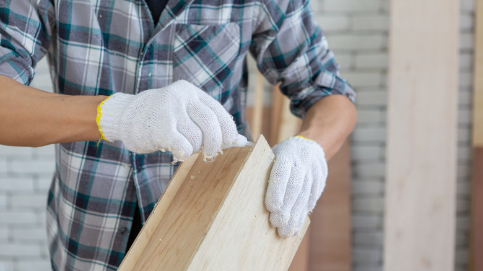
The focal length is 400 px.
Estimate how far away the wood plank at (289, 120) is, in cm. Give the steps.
Endpoints: (285, 97), (278, 143)
Actual span: about 21.8 cm
Apparent span = sqrt((285 - 278)^2 + (143 - 97)^2) = 47 px
Distance from the camera = focal length * actual span / apparent span = 400 * 21.8 / 47 = 185.5 cm
